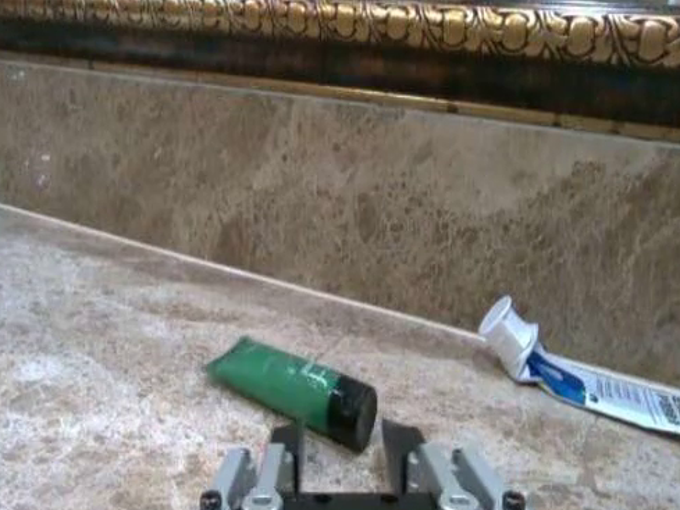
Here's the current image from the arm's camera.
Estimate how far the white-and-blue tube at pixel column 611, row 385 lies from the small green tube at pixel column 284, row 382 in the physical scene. 22.4 centimetres.
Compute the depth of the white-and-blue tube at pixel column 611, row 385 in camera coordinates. 30.7 centimetres.
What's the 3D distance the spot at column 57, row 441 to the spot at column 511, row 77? 31.6 centimetres.
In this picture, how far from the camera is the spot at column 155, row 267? 40.2 centimetres.
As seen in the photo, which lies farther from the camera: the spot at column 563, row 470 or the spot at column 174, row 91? The spot at column 174, row 91.
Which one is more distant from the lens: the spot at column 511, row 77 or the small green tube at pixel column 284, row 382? The spot at column 511, row 77.
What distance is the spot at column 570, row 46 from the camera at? 29.8 centimetres.
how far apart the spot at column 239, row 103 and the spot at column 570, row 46 25.0 centimetres.
